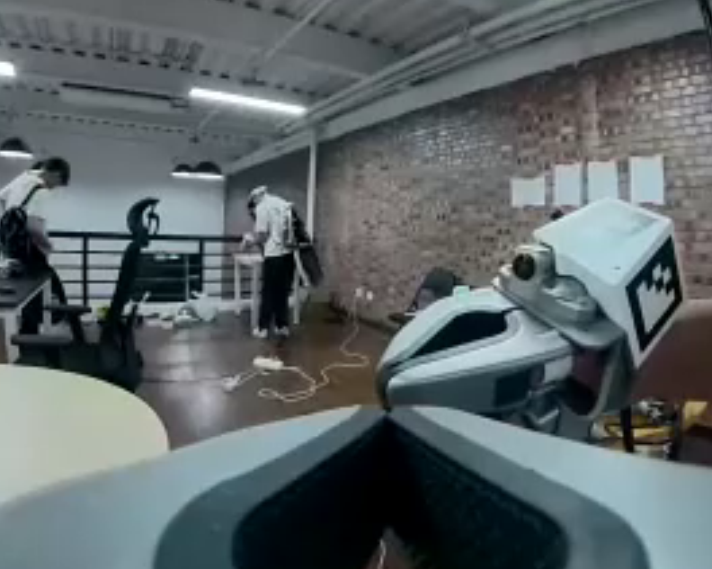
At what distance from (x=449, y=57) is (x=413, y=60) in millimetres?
269

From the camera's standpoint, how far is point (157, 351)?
3285 millimetres

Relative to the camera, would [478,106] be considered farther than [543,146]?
Yes

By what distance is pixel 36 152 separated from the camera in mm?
4229

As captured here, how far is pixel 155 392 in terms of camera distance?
2540 millimetres

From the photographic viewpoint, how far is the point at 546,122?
95.60 inches

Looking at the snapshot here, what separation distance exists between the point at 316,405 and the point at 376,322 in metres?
1.90

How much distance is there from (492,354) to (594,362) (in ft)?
0.22

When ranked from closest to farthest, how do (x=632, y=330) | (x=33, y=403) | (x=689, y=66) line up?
(x=632, y=330) → (x=33, y=403) → (x=689, y=66)

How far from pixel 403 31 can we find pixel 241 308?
3.50 m

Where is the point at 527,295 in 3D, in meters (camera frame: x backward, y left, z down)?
(-0.262, -0.115, 0.009)

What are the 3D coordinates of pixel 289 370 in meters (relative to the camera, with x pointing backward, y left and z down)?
(-3.069, 0.494, 0.654)

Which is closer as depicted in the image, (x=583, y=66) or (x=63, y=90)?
(x=583, y=66)

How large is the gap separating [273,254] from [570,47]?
9.166 ft

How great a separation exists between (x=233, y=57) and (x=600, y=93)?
3410mm

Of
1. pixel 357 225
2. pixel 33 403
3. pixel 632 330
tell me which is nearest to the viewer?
pixel 632 330

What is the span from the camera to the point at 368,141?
4225 mm

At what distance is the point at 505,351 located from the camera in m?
0.23

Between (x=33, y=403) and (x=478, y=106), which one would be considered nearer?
(x=33, y=403)

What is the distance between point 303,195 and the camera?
534.4 cm

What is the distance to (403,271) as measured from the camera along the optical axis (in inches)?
153.63

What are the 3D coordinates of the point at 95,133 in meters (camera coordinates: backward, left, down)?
(-4.478, 3.358, -1.818)

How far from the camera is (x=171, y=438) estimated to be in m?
2.02
